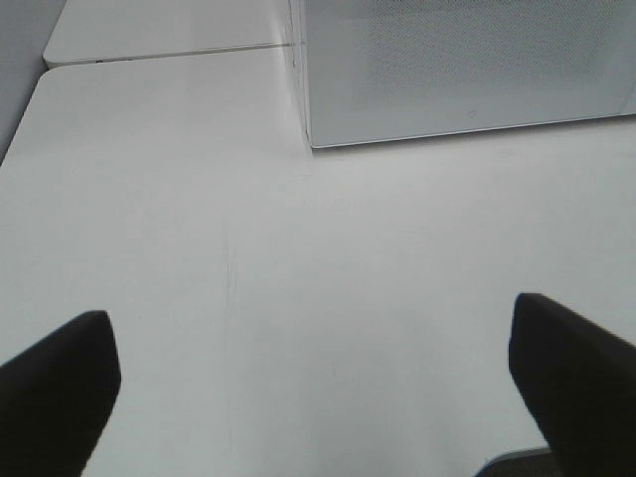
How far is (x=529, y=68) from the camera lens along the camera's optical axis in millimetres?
506

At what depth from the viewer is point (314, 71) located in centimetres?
47.3

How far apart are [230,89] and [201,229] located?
249mm

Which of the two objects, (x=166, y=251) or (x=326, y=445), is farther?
(x=166, y=251)

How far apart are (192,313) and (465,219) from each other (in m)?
0.275

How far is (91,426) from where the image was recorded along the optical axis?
4.25 inches

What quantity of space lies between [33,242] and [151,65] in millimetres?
334

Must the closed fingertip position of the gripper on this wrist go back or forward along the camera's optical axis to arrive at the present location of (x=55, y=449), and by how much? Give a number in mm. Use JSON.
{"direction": "back", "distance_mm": 27}

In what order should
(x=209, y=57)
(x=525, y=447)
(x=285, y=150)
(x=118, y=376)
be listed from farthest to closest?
(x=209, y=57), (x=285, y=150), (x=525, y=447), (x=118, y=376)

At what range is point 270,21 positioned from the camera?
79.3 centimetres

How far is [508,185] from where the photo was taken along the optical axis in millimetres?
516

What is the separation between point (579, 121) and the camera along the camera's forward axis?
0.582 m

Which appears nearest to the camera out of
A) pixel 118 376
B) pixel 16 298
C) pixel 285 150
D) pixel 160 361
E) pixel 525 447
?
pixel 118 376

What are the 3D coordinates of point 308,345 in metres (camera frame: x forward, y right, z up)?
(0.402, -0.006, -0.105)

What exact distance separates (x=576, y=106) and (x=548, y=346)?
0.531m

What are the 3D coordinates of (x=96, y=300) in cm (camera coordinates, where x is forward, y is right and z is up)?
(44.1, -19.6, -7.5)

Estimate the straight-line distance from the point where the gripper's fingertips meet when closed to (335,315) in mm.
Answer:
304

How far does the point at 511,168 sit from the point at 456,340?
0.735 feet

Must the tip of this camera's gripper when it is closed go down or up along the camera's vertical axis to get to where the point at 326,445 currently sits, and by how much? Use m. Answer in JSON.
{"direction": "down", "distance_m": 0.130}

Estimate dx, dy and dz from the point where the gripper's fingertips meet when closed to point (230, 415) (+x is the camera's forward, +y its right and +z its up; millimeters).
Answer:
(245, -64, -116)

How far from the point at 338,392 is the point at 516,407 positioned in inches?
5.13

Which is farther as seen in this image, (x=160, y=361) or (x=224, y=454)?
(x=160, y=361)

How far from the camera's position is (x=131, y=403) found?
0.376m

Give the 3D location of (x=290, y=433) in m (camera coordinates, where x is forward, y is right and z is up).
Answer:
(0.356, -0.018, -0.156)

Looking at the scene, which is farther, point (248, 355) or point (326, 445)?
point (248, 355)

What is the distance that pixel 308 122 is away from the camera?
1.723 ft

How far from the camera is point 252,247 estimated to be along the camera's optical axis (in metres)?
0.475
